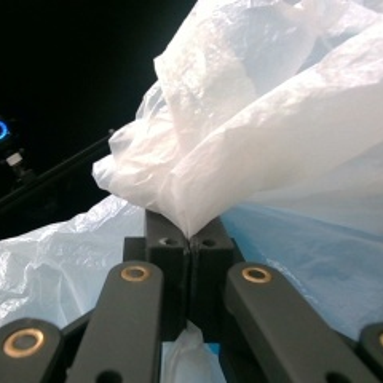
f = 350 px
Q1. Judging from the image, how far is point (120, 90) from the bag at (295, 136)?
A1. 113.4 cm

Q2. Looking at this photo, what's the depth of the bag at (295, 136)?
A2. 8.8 cm

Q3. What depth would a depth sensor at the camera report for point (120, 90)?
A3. 114.2 cm

